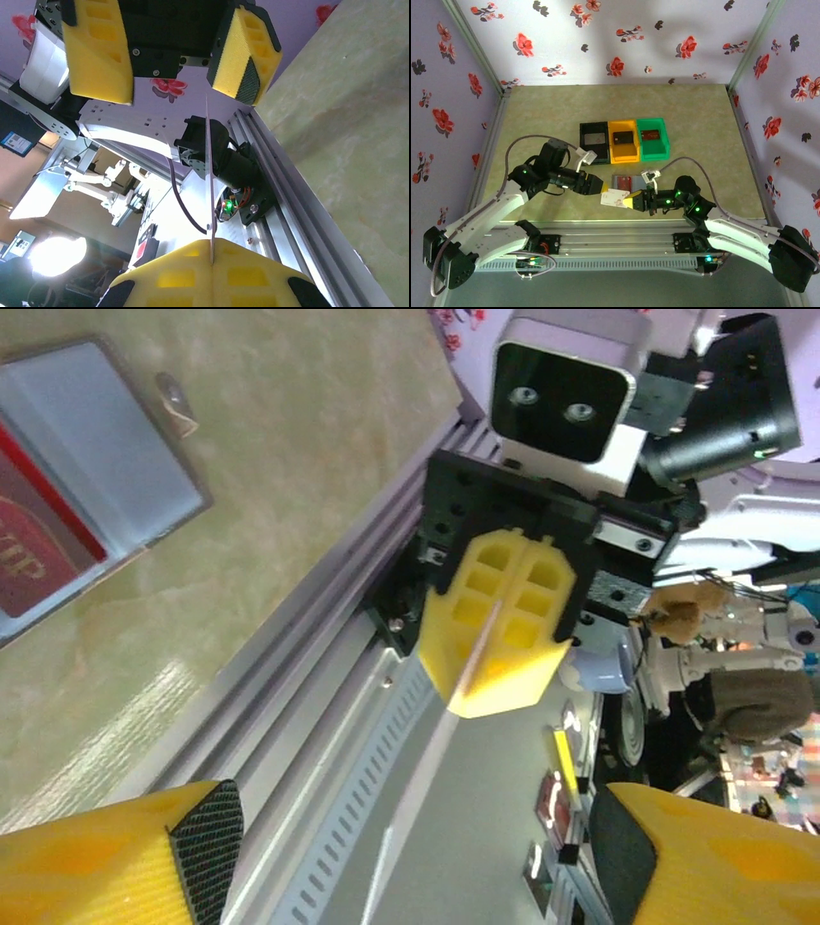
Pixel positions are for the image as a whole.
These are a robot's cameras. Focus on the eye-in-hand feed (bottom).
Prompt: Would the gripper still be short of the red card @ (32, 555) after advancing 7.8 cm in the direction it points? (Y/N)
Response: Y

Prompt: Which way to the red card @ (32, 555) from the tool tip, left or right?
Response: Left

